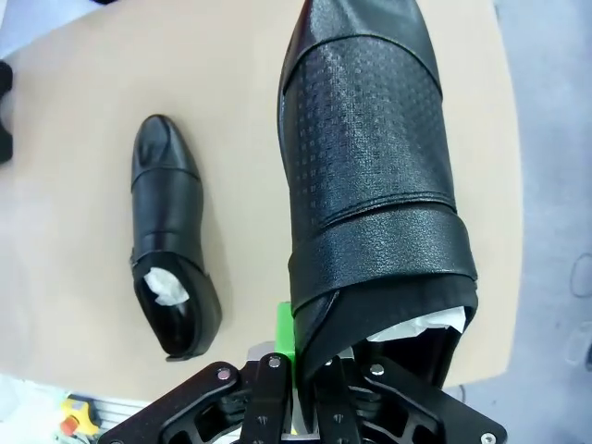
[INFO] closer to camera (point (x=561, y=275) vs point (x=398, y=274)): point (x=398, y=274)
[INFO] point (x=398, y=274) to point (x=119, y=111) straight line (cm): 41.6
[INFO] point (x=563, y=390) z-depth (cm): 133.0
